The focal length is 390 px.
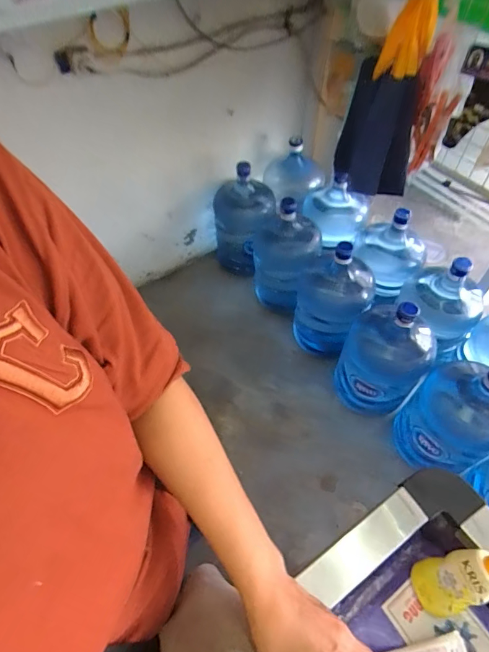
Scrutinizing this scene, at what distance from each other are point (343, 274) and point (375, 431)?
59.4 centimetres

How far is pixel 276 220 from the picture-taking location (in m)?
1.619

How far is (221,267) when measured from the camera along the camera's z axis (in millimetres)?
1900

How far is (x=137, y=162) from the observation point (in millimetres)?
1437

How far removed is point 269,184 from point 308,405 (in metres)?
1.023

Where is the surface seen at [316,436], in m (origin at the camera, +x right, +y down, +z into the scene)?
(0.275, 0.424, 1.495)

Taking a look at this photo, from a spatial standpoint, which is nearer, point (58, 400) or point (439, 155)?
point (58, 400)

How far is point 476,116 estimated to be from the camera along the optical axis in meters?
1.042

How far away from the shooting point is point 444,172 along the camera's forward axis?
4.339 feet

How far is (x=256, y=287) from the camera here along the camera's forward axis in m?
1.758

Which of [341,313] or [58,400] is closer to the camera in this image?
[58,400]

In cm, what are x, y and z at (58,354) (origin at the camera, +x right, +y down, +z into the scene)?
(-10.5, 1.6, 22.1)

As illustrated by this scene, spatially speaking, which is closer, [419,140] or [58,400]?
[58,400]

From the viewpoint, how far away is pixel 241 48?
1.376m

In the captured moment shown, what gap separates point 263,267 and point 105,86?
0.856 metres

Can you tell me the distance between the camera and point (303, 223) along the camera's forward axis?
4.955 feet

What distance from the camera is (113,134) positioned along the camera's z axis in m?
1.277

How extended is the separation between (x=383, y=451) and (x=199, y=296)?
3.450 ft

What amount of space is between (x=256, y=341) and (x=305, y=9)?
1205mm

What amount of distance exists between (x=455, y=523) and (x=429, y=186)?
51.46 inches

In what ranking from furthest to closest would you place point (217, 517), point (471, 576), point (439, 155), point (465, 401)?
point (439, 155) → point (465, 401) → point (471, 576) → point (217, 517)

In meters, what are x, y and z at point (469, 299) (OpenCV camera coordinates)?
(0.739, -0.086, 1.282)

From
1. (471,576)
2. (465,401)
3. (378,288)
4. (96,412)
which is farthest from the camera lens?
(378,288)
